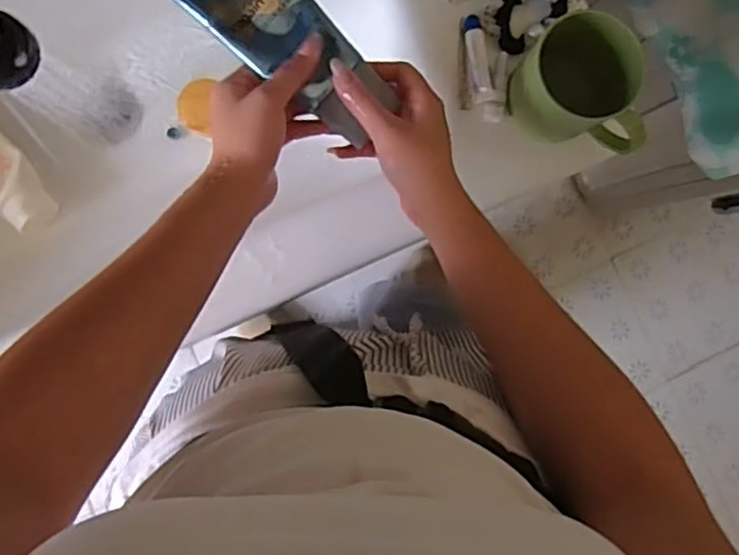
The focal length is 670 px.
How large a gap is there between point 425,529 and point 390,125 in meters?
0.300

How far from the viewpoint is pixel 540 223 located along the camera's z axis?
1.468 meters

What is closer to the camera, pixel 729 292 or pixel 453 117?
pixel 453 117

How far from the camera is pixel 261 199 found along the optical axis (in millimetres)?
480

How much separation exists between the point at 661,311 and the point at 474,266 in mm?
1173

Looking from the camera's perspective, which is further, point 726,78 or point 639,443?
point 726,78

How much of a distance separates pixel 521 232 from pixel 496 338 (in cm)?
106.1

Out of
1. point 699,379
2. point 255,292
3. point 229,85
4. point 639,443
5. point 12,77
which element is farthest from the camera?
point 699,379

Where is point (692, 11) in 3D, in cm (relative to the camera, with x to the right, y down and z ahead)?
(41.7, -34.4, 80.7)

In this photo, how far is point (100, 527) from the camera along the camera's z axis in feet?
0.757

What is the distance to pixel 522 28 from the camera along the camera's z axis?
56.9 centimetres

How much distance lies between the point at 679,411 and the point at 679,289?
276 millimetres

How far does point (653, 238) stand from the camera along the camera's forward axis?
1.475 metres

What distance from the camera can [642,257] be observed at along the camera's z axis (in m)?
1.474

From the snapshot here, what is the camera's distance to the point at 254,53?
0.486 meters

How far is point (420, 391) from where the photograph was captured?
0.406 metres

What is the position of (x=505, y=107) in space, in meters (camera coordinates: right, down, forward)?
(0.120, -0.150, 0.568)

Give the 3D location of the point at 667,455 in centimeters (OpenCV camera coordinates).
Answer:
(16.9, 10.1, 37.6)

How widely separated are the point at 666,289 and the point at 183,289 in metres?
1.324

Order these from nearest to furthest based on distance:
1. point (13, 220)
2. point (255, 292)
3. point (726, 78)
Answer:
point (255, 292) < point (13, 220) < point (726, 78)

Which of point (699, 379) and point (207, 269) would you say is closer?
point (207, 269)

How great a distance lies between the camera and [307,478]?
0.313m

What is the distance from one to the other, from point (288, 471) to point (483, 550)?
0.391 ft
